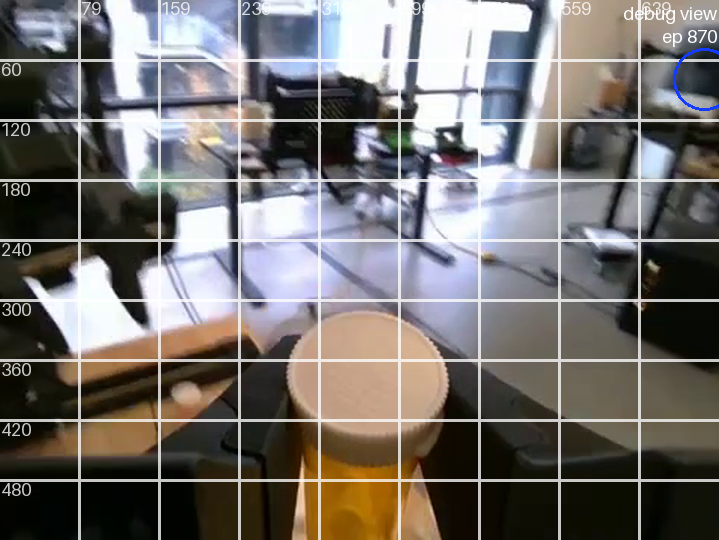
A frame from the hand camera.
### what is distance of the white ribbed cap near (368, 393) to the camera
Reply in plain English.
Estimated at 7.6 cm.

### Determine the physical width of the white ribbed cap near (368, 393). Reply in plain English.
About 2.5 cm.

